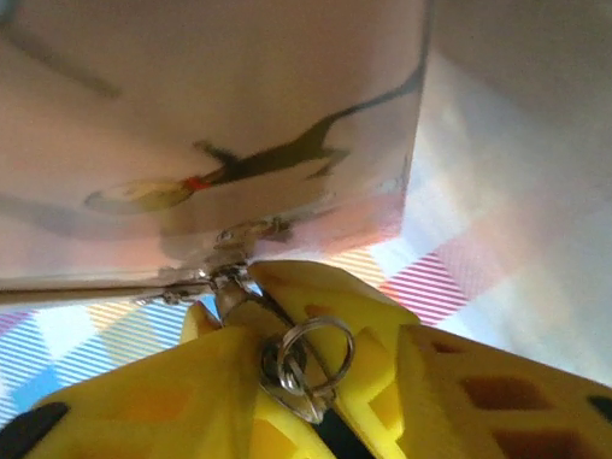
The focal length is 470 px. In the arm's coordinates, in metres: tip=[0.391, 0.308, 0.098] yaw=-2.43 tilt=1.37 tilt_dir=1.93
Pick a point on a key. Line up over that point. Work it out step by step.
Key: at (299, 389)
Going straight down, the gripper lands at: (323, 351)
Error right in the image ≈ 0.005 m (as if seen from straight overhead; perspective puts the point's pixel left of the landing spot)
Error up in the image ≈ -0.003 m
Image right, in the arm's axes = (cos(yaw), sin(yaw)) = (cos(-2.43), sin(-2.43)) = (-0.757, -0.653)
Image up, in the arm's axes = (-sin(yaw), cos(yaw)) = (0.653, -0.757)
Move = error right × image right + error up × image up = 0.005 × (-0.757, -0.653) + (-0.003) × (0.653, -0.757) = (-0.006, -0.001) m
Goal = tip + move = (0.391, 0.308) + (-0.006, -0.001) = (0.385, 0.307) m
Length of the move = √((-0.006)² + (-0.001)²) = 0.006 m
Lined up already (within 0.02 m)? 0.006 < 0.02, so yes
